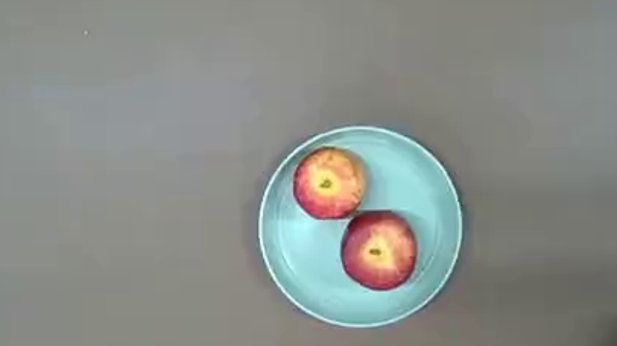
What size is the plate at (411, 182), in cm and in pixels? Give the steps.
True size ~ 19.9 cm
Opposite edges: (259, 226), (461, 226)
Size in pixels = 461 - 259 = 202 px
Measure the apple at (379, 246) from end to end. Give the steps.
True size ~ 7.1 cm
Opposite edges: (379, 211), (379, 289)
Size in pixels = 289 - 211 = 78 px
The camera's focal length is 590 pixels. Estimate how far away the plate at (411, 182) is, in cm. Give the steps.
Depth = focal length * true size / size in pixels = 590 * 19.9 / 202 = 58.1 cm
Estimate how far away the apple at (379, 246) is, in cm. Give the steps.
Depth = focal length * true size / size in pixels = 590 * 7.1 / 78 = 53.7 cm
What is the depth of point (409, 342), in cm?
61.8
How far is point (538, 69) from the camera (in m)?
0.578
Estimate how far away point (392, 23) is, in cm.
57.8
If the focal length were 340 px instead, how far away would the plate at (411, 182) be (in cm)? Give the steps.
Depth = focal length * true size / size in pixels = 340 * 19.9 / 202 = 33.5 cm
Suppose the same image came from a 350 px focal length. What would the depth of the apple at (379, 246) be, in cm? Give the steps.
Depth = focal length * true size / size in pixels = 350 * 7.1 / 78 = 31.9 cm
